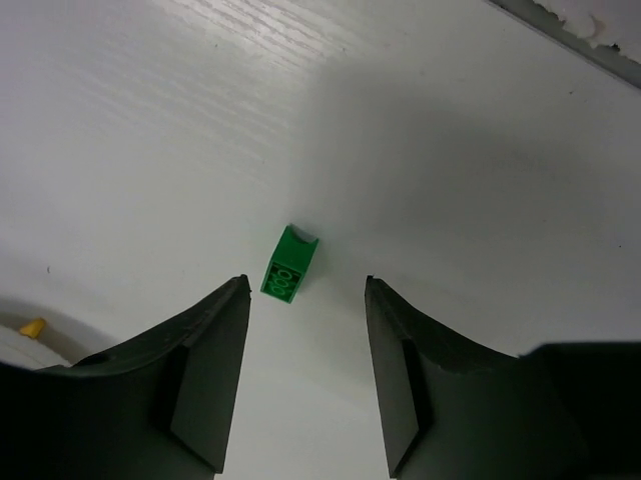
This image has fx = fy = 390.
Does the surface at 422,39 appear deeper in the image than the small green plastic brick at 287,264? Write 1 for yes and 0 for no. 0
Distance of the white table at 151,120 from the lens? 0.158 m.
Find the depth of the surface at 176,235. 0.187 m.
